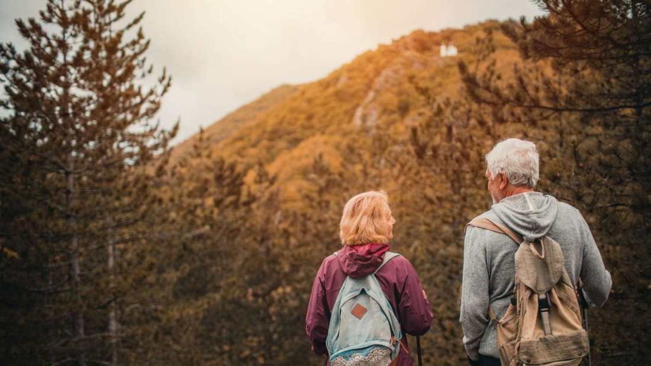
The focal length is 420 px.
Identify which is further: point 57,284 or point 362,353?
point 57,284

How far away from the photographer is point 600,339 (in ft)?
12.6

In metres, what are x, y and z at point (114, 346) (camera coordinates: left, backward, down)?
(4.37, -8.76, 3.39)

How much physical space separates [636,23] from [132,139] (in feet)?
27.7

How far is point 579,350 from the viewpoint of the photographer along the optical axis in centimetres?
173

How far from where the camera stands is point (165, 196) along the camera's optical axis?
11.3 meters

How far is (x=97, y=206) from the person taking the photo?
8359 mm

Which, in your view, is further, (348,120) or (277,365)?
(348,120)

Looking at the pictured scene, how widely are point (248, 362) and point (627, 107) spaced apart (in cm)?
1775

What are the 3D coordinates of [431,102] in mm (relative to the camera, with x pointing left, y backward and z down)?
(-2935, -11688, -2224)

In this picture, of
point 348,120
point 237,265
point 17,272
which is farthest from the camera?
point 348,120

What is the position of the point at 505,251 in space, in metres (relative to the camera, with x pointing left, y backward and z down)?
(-0.81, -1.90, 0.31)

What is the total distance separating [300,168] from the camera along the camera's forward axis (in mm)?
36062

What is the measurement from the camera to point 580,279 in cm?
204

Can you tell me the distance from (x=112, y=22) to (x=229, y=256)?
11659 mm

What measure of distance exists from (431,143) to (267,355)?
12.9 metres

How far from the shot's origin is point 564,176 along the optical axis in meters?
4.12

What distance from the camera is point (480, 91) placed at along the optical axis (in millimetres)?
5660

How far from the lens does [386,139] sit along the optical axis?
18000mm

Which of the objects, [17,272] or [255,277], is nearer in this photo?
[17,272]

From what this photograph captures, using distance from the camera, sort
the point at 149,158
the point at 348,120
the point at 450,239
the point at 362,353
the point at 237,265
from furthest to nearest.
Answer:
the point at 348,120
the point at 237,265
the point at 450,239
the point at 149,158
the point at 362,353

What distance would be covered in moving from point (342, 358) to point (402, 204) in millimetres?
13336

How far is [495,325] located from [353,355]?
0.72 meters
